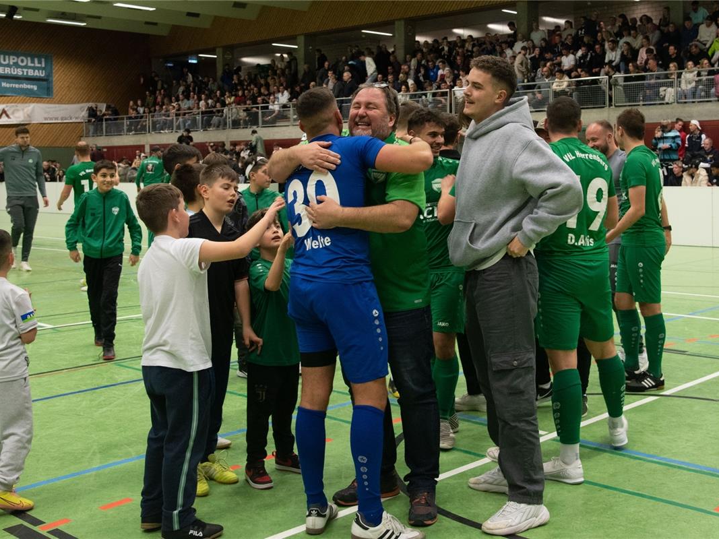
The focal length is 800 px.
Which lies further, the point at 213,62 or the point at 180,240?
the point at 213,62

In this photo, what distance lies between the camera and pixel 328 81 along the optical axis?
2880 centimetres

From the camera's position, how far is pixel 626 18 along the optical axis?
22.8 m

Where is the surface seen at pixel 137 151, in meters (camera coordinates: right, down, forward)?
(-9.37, -4.98, 33.44)

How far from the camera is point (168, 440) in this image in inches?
146

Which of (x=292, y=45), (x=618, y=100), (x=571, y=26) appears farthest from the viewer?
(x=292, y=45)

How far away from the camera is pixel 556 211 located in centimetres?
371

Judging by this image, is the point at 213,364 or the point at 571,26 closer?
the point at 213,364

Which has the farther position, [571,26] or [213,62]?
[213,62]

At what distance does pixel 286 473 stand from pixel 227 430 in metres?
0.98

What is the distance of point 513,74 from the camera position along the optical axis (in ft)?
12.8

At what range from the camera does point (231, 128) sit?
29936mm

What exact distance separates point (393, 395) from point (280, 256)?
7.95 feet

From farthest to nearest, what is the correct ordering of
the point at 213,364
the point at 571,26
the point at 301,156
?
the point at 571,26 > the point at 213,364 > the point at 301,156

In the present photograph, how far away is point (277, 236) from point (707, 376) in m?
4.09

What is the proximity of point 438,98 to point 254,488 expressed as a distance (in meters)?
19.5

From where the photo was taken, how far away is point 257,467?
14.6 feet

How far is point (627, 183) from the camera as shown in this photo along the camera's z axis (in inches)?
234

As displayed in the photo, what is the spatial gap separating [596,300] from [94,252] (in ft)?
16.7

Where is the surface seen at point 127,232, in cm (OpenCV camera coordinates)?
(-588, -95, 2009)

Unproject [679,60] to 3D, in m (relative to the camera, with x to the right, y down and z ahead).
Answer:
(8.48, -5.53, 21.29)

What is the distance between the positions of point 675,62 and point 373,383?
19.6 m

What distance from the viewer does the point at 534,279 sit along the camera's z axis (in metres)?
3.94
